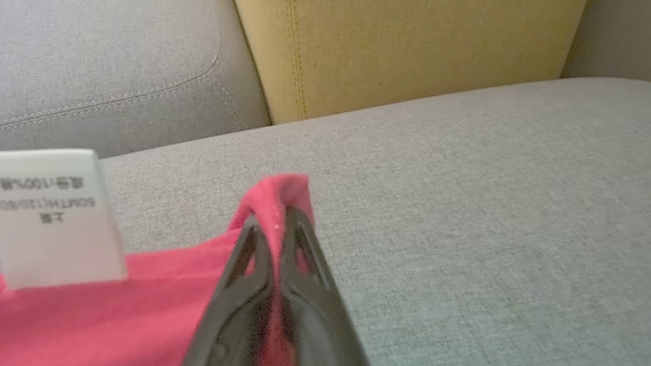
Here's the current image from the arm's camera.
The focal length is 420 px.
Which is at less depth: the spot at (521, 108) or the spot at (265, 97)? The spot at (521, 108).
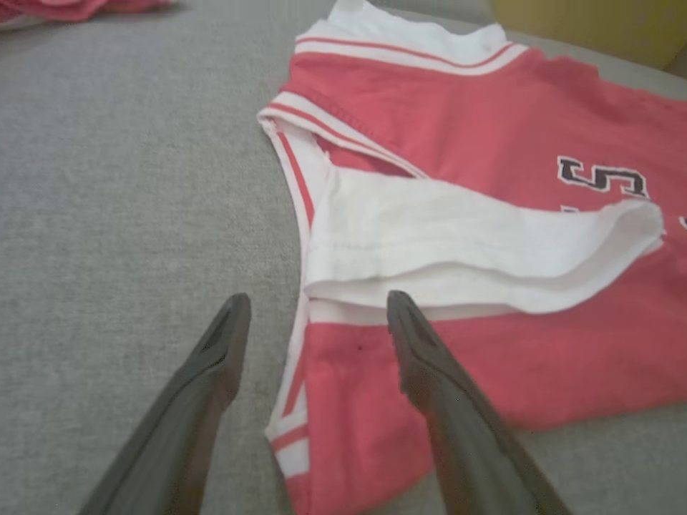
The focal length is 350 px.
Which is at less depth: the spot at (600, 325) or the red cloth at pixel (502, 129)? The spot at (600, 325).
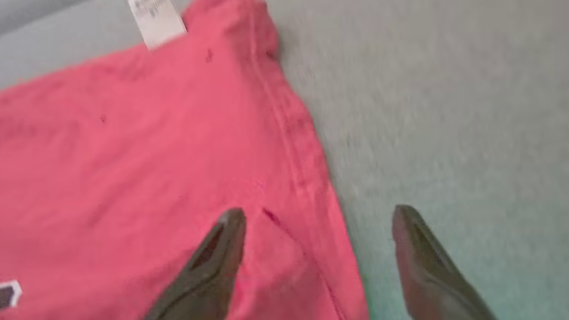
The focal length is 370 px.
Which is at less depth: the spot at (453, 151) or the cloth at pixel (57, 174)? The spot at (453, 151).
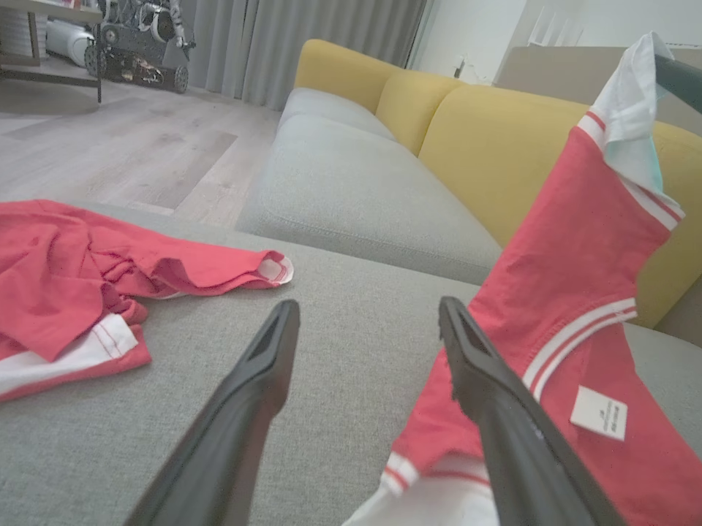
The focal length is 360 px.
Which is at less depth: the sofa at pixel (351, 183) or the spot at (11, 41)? The sofa at pixel (351, 183).
